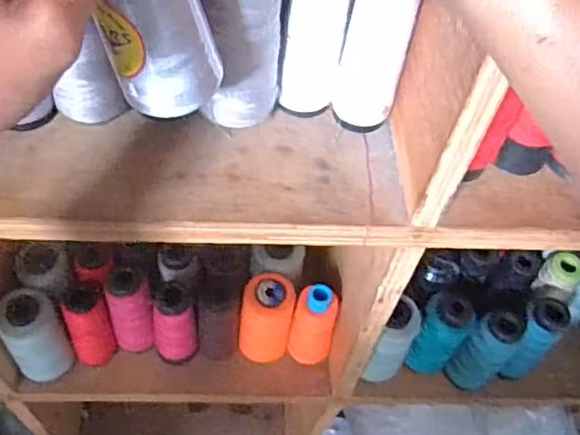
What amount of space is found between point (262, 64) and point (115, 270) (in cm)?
29.6

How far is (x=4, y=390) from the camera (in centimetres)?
57.6

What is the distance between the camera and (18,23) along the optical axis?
7.39 inches

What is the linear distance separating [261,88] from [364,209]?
99mm

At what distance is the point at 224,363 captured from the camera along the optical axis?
0.637m

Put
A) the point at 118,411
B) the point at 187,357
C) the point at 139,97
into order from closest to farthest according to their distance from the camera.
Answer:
the point at 139,97 < the point at 187,357 < the point at 118,411

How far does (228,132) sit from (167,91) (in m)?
0.099

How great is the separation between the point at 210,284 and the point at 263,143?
223 millimetres

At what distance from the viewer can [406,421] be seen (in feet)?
2.404

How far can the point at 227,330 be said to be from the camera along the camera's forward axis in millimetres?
620

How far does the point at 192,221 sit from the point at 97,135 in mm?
91

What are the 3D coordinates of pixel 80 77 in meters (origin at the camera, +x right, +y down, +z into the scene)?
(-0.128, -0.086, 0.358)

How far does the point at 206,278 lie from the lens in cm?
57.7

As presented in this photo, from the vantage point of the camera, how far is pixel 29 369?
56.1 cm

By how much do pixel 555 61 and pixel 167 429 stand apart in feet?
2.816

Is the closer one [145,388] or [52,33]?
[52,33]

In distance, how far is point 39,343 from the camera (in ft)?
1.788

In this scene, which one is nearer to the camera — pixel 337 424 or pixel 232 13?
pixel 232 13

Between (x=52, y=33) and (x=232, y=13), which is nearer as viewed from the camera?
(x=52, y=33)

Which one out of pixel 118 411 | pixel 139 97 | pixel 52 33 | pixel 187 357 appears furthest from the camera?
pixel 118 411

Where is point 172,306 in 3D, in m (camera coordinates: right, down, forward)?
(-0.110, 0.083, 0.551)

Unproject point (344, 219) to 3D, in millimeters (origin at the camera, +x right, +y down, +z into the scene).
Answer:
(33, 1, 369)

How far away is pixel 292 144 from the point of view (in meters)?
0.397
